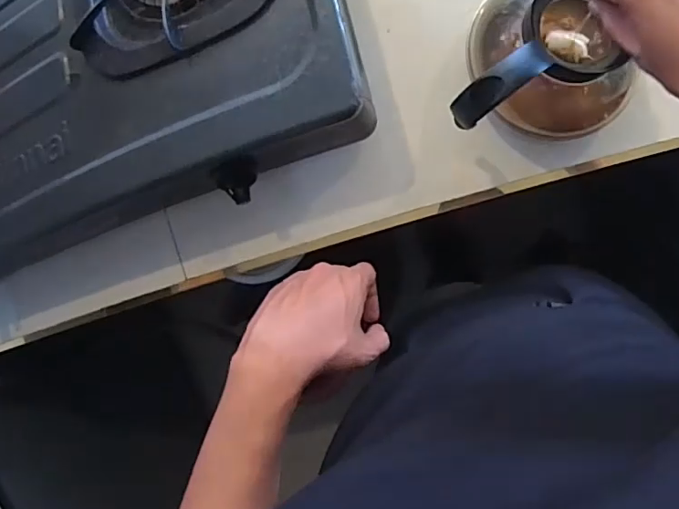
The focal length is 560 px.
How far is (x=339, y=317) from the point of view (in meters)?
0.429

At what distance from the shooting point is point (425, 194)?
555 millimetres

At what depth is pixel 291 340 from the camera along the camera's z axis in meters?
0.401

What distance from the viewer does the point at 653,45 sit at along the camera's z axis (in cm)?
25.6

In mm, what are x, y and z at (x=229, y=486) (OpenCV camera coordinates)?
(-89, 169, 389)

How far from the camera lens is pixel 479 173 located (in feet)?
1.766

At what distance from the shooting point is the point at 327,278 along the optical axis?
1.511 ft

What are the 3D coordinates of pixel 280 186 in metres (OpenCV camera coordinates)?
(-0.062, -0.070, 0.582)

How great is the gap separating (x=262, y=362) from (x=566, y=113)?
0.339 metres

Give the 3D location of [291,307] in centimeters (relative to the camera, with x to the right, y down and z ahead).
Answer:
(-3.7, 3.9, 42.6)

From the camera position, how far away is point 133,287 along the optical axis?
63.3 cm

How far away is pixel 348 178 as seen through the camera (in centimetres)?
57.0

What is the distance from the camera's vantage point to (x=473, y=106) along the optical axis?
37.4cm

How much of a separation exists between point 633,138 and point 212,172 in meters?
0.413
